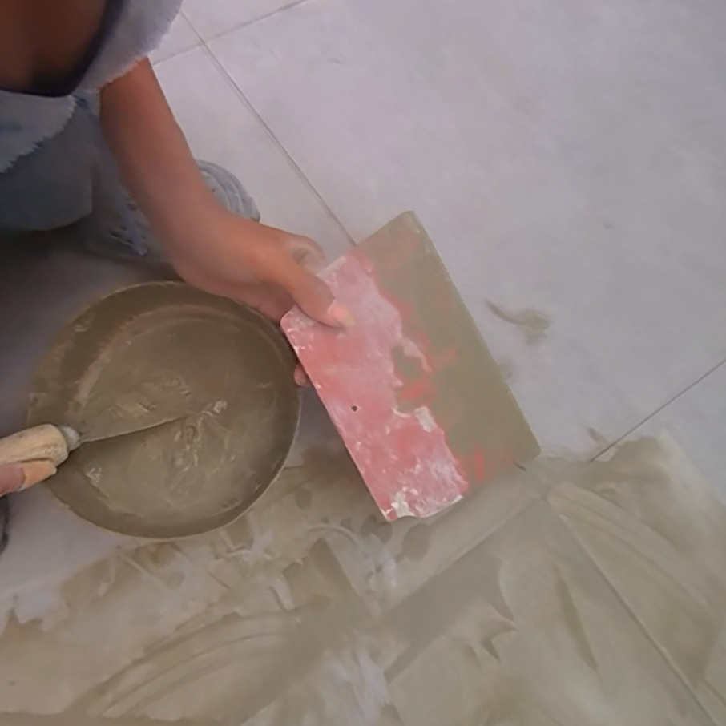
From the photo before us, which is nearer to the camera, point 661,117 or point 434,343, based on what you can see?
point 434,343

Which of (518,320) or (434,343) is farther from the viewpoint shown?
(518,320)

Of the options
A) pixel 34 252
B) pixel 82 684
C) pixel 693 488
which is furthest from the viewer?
pixel 34 252

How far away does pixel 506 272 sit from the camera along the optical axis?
46.6 centimetres

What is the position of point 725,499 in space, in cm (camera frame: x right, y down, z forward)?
(29.8, 11.2, 40.0)

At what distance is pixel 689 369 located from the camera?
1.433 feet

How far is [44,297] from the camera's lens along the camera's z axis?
44.1 centimetres

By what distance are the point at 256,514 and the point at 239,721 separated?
0.450ft

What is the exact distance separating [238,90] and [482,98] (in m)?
0.270

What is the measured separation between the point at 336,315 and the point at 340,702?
0.273 metres

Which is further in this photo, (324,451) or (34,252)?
(34,252)

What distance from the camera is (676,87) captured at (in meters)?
0.555

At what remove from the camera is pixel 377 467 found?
1.055 ft

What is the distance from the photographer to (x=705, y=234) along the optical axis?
488 mm

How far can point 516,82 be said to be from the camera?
556mm

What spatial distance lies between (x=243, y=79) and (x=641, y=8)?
499 mm

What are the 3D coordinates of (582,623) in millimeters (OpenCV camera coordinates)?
(166, 197, 368)

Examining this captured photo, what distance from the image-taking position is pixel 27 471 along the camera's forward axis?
0.951 ft

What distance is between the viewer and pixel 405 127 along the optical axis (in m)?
0.524

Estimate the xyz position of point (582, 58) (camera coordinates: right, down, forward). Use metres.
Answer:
(0.258, -0.358, 0.573)

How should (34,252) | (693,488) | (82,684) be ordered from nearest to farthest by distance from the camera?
(82,684)
(693,488)
(34,252)

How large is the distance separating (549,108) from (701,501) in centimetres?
42.6

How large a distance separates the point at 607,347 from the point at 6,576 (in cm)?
52.9
